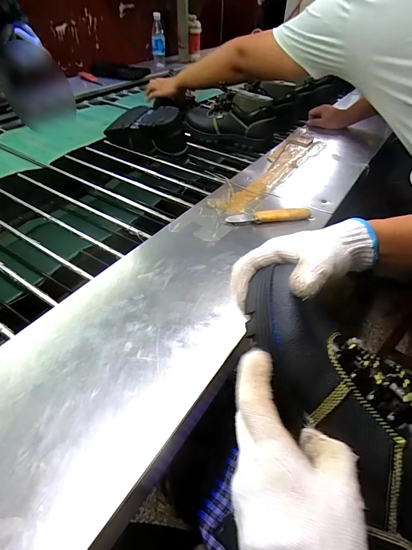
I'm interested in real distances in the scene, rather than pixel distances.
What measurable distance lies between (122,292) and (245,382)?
262mm

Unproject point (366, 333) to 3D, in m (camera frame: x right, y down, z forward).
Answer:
(0.650, 0.235, 1.274)

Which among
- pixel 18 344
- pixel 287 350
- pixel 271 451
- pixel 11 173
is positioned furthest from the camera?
pixel 11 173

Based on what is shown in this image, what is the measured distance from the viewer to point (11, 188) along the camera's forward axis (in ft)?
3.255

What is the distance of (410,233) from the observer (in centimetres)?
34.4

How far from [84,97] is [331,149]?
3.108 feet

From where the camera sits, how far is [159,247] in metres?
0.524

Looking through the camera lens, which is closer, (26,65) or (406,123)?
(406,123)

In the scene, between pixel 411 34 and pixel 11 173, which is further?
pixel 11 173

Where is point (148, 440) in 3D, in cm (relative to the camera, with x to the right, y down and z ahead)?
(-5.7, 16.2, 30.8)

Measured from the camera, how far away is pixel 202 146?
940mm

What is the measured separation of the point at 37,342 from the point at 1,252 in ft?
2.707

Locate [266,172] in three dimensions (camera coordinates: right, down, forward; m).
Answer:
(0.141, -0.237, 0.733)

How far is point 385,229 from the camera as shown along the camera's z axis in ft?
1.148

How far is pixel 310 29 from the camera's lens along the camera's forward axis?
648 millimetres

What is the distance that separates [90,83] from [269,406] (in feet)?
4.846

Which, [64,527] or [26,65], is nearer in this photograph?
[64,527]

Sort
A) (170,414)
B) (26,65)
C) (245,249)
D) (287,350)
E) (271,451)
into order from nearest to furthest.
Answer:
(271,451) → (287,350) → (170,414) → (245,249) → (26,65)

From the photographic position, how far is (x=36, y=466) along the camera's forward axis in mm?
292

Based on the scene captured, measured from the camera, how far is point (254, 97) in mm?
839

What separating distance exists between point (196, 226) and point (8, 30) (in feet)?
3.839

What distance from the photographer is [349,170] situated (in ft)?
2.474

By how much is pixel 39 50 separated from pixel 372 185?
1.281m
